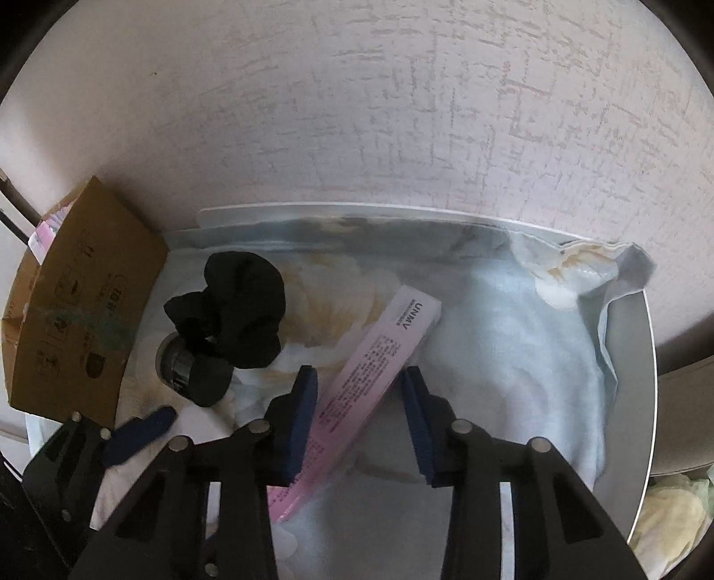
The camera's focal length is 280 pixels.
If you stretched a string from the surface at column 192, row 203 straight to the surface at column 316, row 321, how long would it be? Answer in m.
The segment joining the surface at column 192, row 203 and the surface at column 316, row 321 has a length of 0.122 m.
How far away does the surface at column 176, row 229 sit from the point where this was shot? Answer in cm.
From the viewpoint of this photo, the surface at column 176, row 229 is 18.5 cm away.
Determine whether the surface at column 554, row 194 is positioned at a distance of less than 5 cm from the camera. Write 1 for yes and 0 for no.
0
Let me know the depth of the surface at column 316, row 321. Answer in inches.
The camera is separated from the surface at column 316, row 321 by 5.9 in.
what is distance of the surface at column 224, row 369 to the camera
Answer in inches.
The surface at column 224, row 369 appears at a camera distance of 5.3 in.
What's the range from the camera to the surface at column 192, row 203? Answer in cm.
The distance from the camera to the surface at column 192, row 203 is 15.8 cm.
